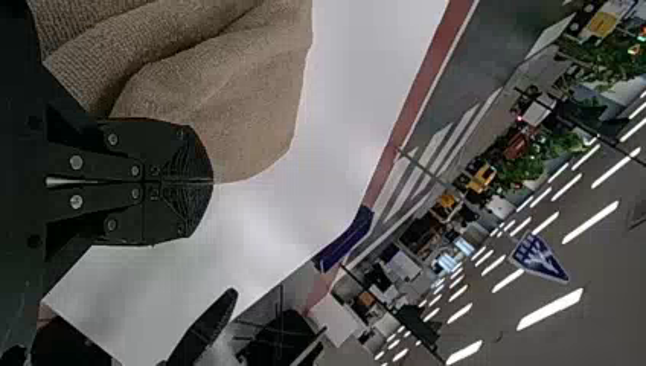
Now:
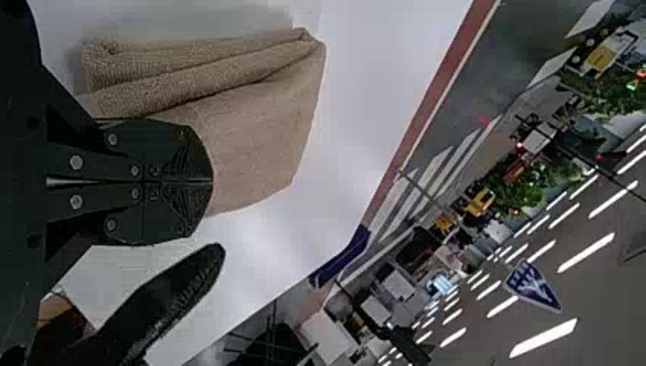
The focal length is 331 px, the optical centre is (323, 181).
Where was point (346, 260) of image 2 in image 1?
[351, 242]
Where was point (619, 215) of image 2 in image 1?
[623, 183]
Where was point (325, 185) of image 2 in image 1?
[322, 158]
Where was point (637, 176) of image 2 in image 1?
[640, 142]
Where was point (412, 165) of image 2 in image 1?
[412, 144]
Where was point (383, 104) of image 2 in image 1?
[381, 63]
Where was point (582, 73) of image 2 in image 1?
[581, 41]
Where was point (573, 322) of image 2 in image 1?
[579, 292]
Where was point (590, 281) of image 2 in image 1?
[595, 250]
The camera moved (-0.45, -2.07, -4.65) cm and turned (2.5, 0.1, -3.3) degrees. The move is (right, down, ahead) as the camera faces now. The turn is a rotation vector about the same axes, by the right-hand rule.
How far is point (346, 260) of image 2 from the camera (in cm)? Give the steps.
In image 1: (351, 242)
Lens distortion: small
With the camera's turn undone = (351, 242) rotated by (-2.5, -0.1, 3.3) degrees = (347, 259)
Parallax in x = 347 − 346 = 1 px, too small to triangulate
Estimated depth ≈ 250.1 cm
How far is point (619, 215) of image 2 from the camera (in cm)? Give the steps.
In image 1: (623, 183)
Lens distortion: small
With the camera's turn undone = (623, 183) rotated by (-2.5, -0.1, 3.3) degrees = (622, 215)
Parallax in x = 622 − 619 = 3 px, too small to triangulate
Estimated depth ≈ 566.0 cm
